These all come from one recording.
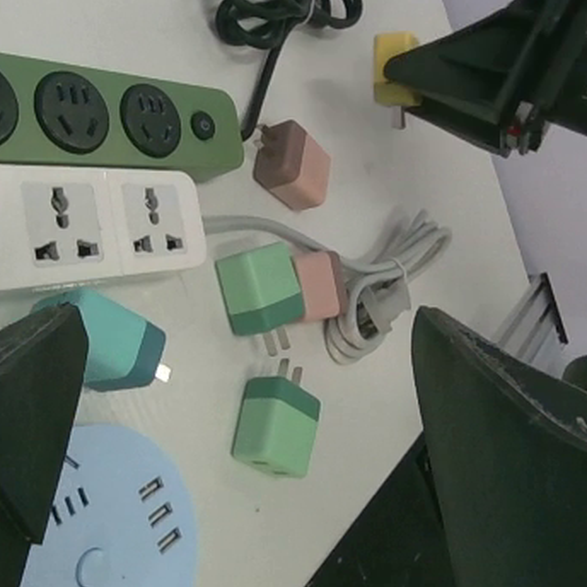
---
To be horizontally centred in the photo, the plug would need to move right.
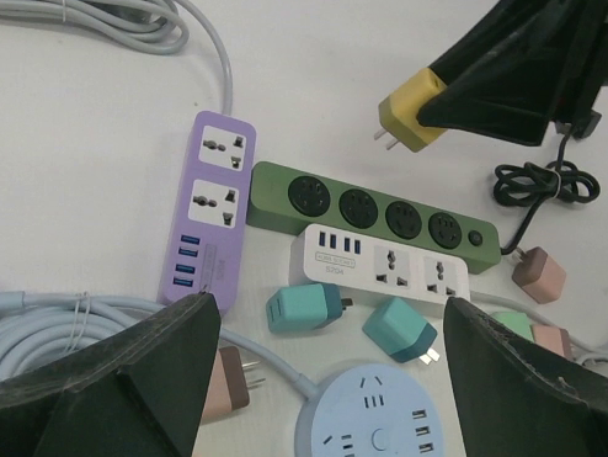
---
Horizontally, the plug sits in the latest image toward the right.
